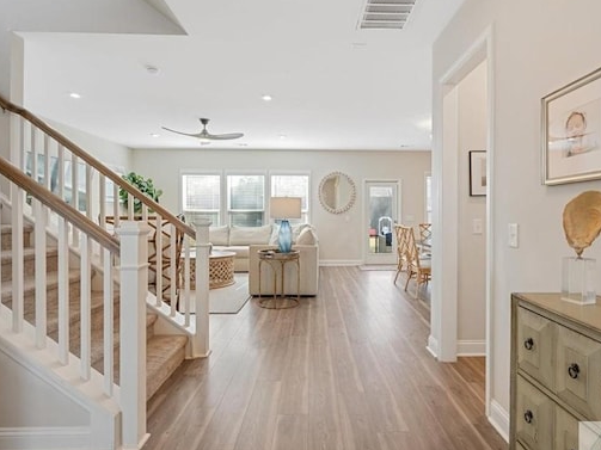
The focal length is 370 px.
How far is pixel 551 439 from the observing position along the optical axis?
3.78ft

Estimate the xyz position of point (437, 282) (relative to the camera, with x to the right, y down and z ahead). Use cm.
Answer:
(114, 47, 301)

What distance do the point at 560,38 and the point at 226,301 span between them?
4.51 m

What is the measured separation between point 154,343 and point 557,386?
8.69 feet

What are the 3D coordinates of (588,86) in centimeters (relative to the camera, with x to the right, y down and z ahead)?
(108, -52, 132)

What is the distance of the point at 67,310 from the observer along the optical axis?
1.96m

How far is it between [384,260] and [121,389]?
286 inches

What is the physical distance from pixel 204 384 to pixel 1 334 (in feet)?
4.06

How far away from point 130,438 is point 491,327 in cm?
204

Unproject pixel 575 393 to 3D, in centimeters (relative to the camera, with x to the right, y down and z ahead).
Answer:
(81, 50, 105)

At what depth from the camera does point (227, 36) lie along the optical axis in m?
3.01

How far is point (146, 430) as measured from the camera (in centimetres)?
208

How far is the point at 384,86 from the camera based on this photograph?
13.7ft

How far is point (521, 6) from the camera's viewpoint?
1.76m

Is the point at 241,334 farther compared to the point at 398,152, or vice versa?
the point at 398,152

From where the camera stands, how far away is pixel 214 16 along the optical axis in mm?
2704

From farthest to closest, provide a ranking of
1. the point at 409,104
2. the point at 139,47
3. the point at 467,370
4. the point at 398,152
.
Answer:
the point at 398,152
the point at 409,104
the point at 139,47
the point at 467,370

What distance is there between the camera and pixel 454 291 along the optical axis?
293cm

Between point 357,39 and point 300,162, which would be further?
point 300,162

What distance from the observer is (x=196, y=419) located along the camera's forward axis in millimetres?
2200

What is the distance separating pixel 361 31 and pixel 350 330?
9.07 feet

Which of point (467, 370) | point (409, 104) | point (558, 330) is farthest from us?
point (409, 104)

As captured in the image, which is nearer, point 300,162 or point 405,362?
point 405,362
